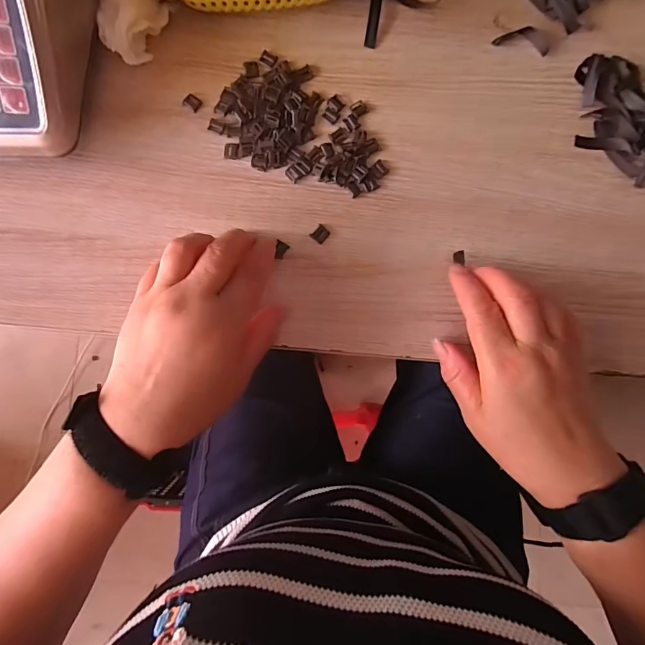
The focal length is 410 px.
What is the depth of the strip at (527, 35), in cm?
32.6
